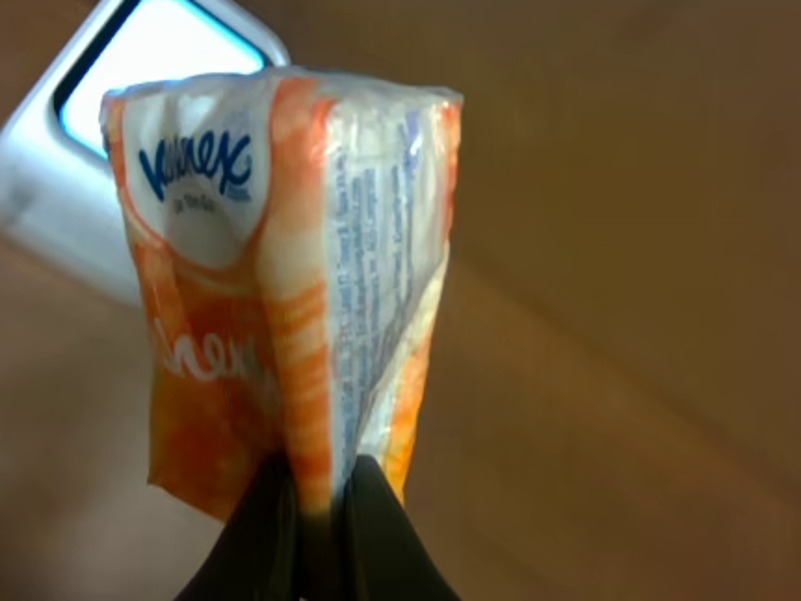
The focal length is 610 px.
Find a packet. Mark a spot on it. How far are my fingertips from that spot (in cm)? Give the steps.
Where the fingertips would meet: at (335, 485), depth ~ 9.5 cm
Packet: at (287, 164), depth ~ 7.1 cm
Forward = object depth - fingertip depth = 7.1 - 9.5 = -2.4 cm
Right of the fingertips ~ -0.6 cm
Down from the fingertips ~ -4.7 cm
Total distance = sqrt(forward**2 + right**2 + down**2) = sqrt((-2.4)**2 + (-0.6)**2 + (-4.7)**2) = 5.3 cm
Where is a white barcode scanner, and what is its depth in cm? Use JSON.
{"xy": [166, 30], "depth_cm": 25.9}
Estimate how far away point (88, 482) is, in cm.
26.4
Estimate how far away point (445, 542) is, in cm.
33.1
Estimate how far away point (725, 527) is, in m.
0.432
